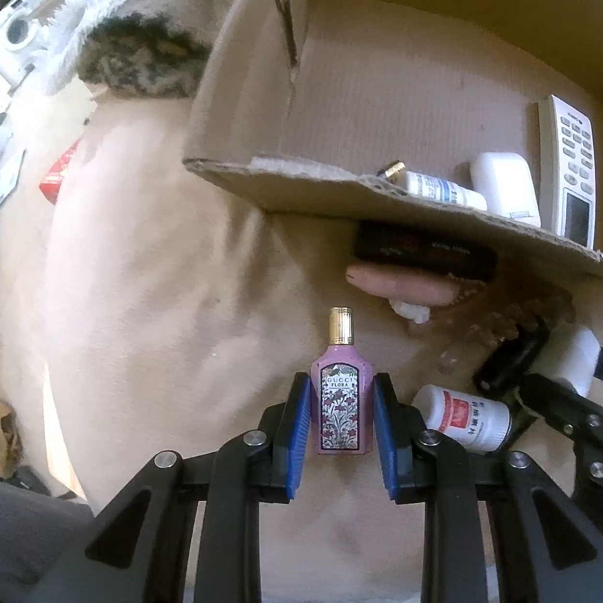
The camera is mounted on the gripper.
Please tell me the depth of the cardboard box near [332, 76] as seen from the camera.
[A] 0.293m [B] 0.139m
[B]
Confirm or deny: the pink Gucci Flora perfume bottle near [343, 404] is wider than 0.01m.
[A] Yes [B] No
[A]
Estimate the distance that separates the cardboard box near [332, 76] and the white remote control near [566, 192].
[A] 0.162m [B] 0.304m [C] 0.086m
[A]
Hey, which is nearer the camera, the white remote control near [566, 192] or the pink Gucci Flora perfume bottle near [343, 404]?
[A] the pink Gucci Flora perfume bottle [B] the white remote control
[A]
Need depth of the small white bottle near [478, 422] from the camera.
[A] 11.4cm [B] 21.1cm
[A]
